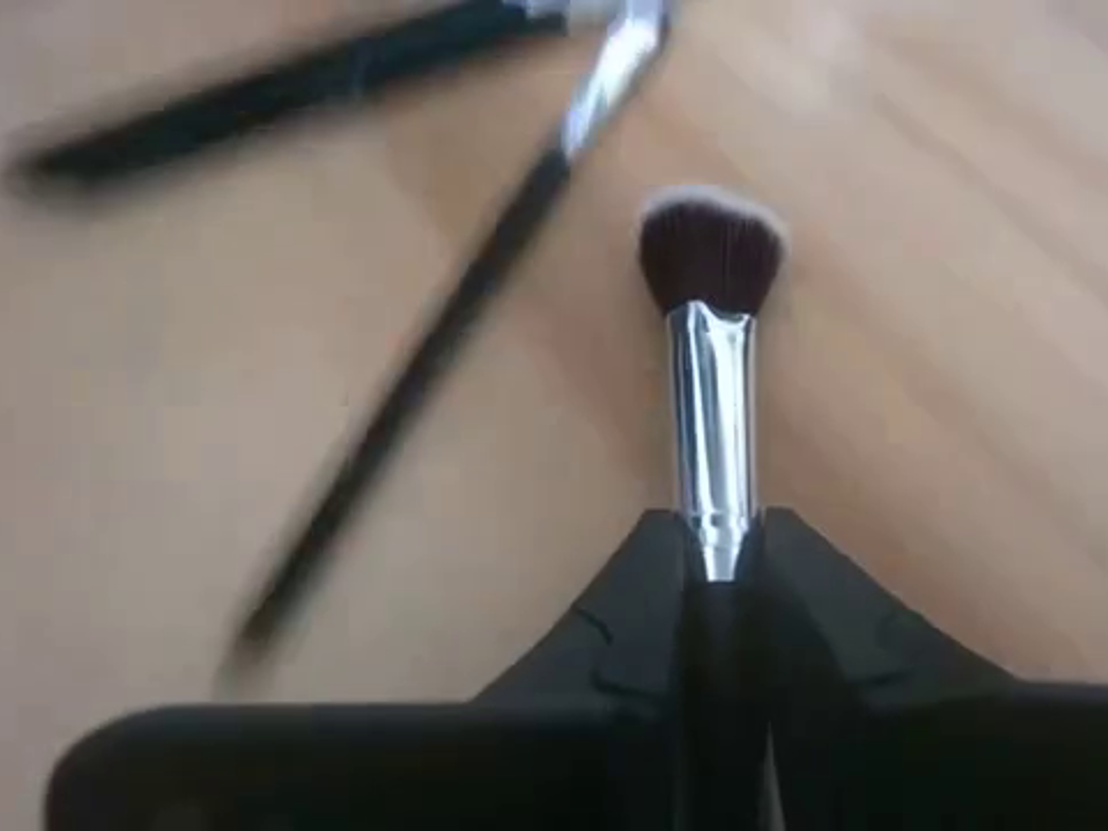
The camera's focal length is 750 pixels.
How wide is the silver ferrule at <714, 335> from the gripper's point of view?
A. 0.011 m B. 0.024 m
A
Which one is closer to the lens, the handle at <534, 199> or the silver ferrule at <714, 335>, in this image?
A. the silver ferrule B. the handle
A
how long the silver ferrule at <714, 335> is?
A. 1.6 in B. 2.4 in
A
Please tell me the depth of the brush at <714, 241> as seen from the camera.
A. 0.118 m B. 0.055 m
A
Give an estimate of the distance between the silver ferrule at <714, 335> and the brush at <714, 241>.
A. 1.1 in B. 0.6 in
B
